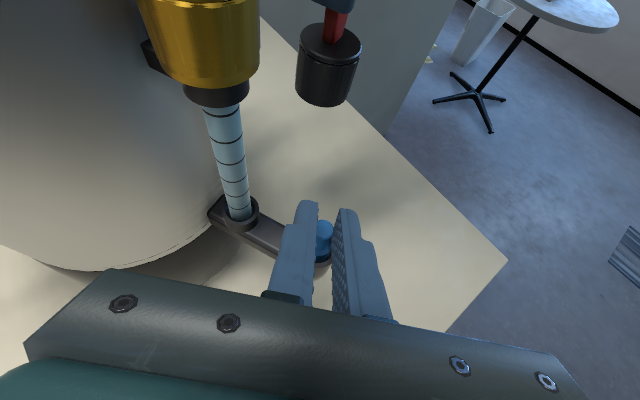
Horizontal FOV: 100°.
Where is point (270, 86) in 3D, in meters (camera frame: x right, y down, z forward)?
(-0.077, -0.176, 0.419)

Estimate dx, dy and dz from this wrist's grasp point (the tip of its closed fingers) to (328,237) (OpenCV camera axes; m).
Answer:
(0.002, 0.009, -0.006)

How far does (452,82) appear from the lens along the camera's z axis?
6.229ft

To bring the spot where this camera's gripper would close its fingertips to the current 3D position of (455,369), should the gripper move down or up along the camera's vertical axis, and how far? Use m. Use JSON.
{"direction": "down", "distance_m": 0.025}

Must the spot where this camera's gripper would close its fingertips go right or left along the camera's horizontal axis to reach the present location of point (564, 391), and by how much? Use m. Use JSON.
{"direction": "right", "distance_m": 0.051}

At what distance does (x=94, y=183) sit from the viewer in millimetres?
112

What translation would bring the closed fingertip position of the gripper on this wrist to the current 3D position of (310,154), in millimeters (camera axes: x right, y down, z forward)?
(-16, -72, 213)

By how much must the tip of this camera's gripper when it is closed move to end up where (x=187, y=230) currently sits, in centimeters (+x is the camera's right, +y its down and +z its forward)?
(-9.4, 1.0, 3.3)

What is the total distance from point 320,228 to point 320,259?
2.8 cm

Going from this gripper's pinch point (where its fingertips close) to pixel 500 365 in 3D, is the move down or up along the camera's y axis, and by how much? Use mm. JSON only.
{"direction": "down", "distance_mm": 27}

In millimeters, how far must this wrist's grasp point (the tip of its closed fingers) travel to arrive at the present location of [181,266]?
134

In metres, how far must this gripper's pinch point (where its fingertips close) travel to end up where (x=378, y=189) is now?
0.217

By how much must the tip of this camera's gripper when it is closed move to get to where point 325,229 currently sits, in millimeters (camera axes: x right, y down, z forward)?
(0, 5, -4)

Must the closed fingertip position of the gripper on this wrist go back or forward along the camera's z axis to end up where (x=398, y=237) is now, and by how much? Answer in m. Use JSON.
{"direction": "forward", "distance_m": 0.171}

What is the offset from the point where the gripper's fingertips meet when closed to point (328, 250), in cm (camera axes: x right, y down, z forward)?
(0.2, 1.9, 1.0)

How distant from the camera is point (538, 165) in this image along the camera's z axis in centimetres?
161.0

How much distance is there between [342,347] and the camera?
5.6 centimetres

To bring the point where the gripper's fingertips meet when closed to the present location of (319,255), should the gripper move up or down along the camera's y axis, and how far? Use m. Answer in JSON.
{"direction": "down", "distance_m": 0.022}
